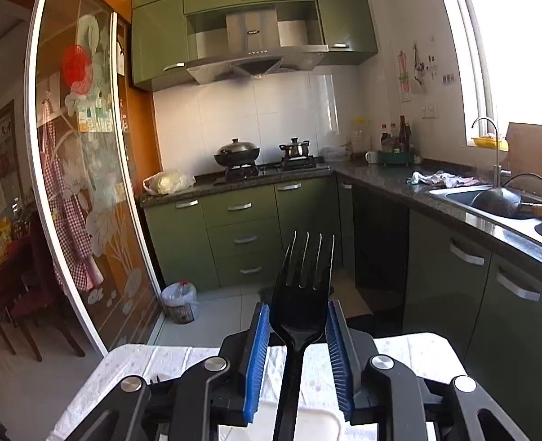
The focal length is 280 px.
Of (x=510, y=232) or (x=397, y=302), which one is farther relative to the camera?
(x=397, y=302)

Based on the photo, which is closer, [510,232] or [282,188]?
[510,232]

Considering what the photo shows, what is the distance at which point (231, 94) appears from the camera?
205.5 cm

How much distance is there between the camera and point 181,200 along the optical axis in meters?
1.70

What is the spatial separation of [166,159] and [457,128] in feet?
6.83

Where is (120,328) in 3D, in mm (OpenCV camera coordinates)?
(-787, 528, 1193)

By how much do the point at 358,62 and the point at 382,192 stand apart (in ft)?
5.01

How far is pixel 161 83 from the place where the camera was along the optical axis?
71.44 inches

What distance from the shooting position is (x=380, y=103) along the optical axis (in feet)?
6.10

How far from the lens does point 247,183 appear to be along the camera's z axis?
170.3cm

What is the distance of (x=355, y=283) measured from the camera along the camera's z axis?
1.67 metres

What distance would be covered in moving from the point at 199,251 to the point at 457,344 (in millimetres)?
1577

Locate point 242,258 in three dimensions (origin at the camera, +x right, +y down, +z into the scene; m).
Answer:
(-0.189, 0.252, 1.843)

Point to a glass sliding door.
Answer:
(80, 200)

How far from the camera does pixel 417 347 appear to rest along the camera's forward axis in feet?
1.11

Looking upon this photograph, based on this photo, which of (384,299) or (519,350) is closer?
(519,350)

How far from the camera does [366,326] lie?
4.444ft

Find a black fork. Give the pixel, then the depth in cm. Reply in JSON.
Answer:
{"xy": [296, 330], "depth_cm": 11.4}

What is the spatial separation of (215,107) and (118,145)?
881 millimetres
